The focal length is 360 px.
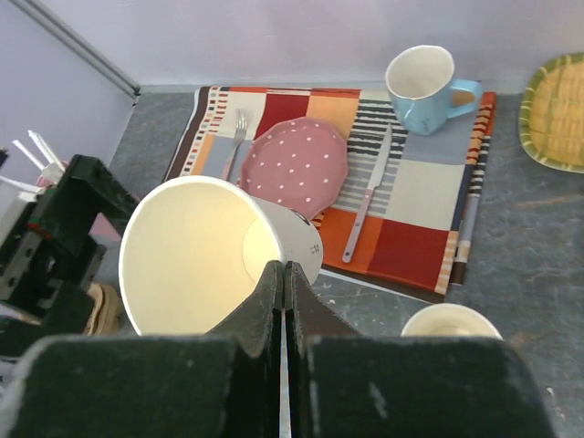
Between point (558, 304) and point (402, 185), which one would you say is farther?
point (402, 185)

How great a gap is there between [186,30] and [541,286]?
0.68 meters

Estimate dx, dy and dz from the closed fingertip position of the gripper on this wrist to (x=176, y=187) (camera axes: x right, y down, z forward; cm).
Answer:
(-5.0, -3.6, 1.5)

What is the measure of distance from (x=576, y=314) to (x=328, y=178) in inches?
14.09

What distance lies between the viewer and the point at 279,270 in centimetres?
13.1

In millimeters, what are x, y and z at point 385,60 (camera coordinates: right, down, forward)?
(152, -255, 567)

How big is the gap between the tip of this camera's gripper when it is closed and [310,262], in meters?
0.04

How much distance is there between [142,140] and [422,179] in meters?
0.61

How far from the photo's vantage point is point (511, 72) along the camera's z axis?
0.51 metres

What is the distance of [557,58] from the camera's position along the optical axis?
46.4 centimetres

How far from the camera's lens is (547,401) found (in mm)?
385

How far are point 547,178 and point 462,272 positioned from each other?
0.17 metres

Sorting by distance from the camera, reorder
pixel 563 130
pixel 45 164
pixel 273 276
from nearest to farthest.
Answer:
pixel 273 276, pixel 563 130, pixel 45 164

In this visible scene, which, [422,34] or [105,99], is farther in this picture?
[105,99]

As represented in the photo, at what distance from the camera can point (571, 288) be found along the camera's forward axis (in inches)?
16.05

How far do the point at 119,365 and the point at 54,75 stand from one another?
93.1 centimetres

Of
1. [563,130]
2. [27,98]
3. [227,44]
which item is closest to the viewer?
[563,130]

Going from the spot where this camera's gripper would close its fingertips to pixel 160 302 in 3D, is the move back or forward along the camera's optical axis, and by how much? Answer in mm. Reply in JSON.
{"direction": "forward", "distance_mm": 32}

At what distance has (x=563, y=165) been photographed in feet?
1.38

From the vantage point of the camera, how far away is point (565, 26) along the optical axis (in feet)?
1.41

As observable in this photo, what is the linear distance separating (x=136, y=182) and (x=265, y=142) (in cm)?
32.0

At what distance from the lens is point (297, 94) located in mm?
654

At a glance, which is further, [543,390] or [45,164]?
[45,164]

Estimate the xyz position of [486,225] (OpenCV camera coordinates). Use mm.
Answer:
(258, 8, 465)

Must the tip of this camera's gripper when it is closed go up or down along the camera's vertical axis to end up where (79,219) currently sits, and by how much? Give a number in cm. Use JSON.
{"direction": "up", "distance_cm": 2.1}

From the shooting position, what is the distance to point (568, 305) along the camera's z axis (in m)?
0.40

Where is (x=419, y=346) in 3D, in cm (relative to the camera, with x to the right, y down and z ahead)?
(1.2, 1.2, 3.4)
